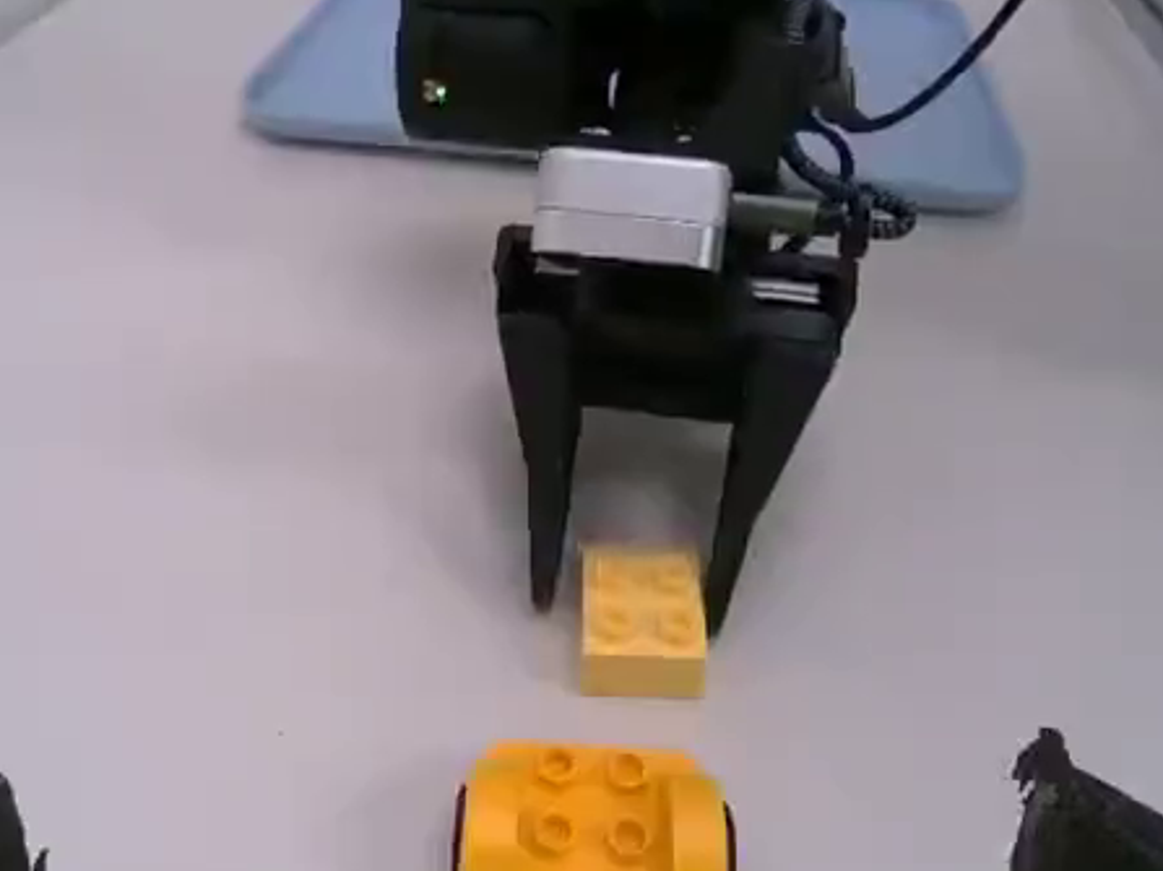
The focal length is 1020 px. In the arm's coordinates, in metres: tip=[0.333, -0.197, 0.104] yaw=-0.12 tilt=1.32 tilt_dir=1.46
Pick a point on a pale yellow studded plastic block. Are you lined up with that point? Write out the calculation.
Pale yellow studded plastic block: at (643, 609)
Where the gripper would land if it went straight down: below the picture
Error right in the picture ≈ 0.029 m
Error up in the picture ≈ 0.132 m
Picture right, in the arm's axes = (cos(yaw), sin(yaw)) = (cos(-0.12), sin(-0.12)) = (0.993, -0.120)
Picture up, in the arm's axes = (-sin(yaw), cos(yaw)) = (0.120, 0.993)
Move = error right * picture right + error up * picture up = 0.029 * (0.993, -0.120) + 0.132 * (0.120, 0.993) = (0.045, 0.128) m
Target = tip + move = (0.333, -0.197) + (0.045, 0.128) = (0.378, -0.069) m
Length of the move = sqrt(0.045^2 + 0.128^2) = 0.136 m
Lined up (within 0.02 m)? 0.136 >= 0.02, so no
